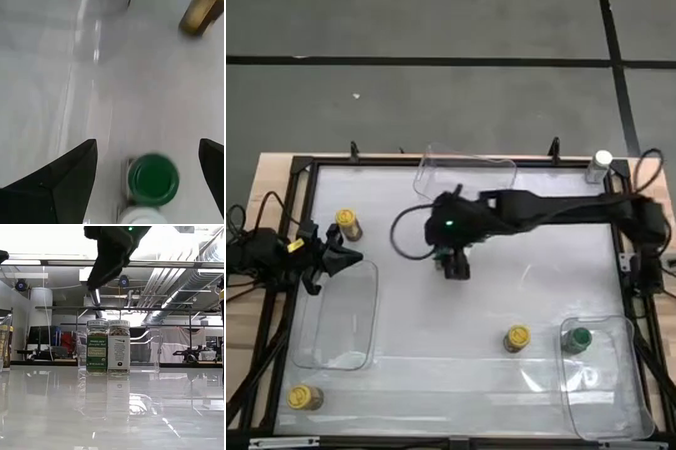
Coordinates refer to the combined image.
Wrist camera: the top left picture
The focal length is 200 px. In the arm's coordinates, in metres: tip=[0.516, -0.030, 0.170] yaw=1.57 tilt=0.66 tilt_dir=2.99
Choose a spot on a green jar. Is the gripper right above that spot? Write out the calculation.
Green jar: at (153, 178)
Going straight down, the gripper lands at: (123, 162)
Offset right in the picture ≈ 0.017 m
Offset up in the picture ≈ -0.018 m
Picture right, in the arm's axes = (cos(yaw), sin(yaw)) = (cos(1.57), sin(1.57)) = (0.001, 1.000)
Picture up, in the arm's axes = (-sin(yaw), cos(yaw)) = (-1.000, 0.001)
Move = offset right · picture right + offset up · picture up = 0.017 · (0.001, 1.000) + (-0.018) · (-1.000, 0.001) = (0.018, 0.017) m
New position = tip + move = (0.516, -0.030) + (0.018, 0.017) = (0.534, -0.013) m
Length of the move = √(0.018² + 0.017²) = 0.025 m
Lined up (within 0.02 m)? 0.025 ≥ 0.02, so no
